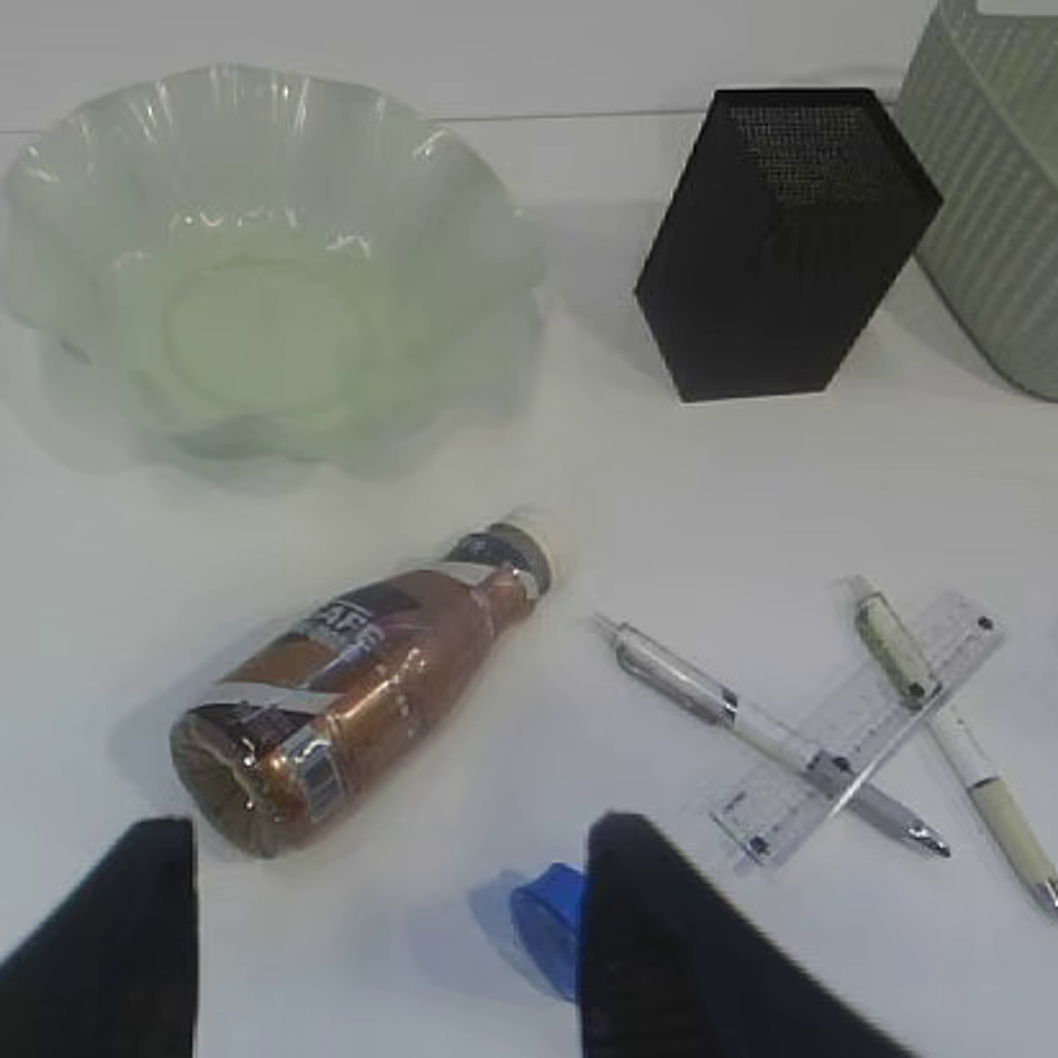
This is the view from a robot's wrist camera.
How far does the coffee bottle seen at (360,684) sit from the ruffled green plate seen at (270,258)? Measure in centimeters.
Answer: The estimated distance from the coffee bottle to the ruffled green plate is 25.5 centimetres.
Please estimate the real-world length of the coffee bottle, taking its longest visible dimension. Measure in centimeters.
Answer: The real-world length of the coffee bottle comes to approximately 15.2 centimetres.
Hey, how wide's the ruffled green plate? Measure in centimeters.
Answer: From the image, the width of the ruffled green plate is estimated at 21.0 centimetres.
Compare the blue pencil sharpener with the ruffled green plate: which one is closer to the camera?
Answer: Depth-wise, of the blue pencil sharpener and the ruffled green plate, the nearer is the blue pencil sharpener.
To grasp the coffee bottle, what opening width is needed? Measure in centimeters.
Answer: The coffee bottle is roughly 5.5 centimetres across.
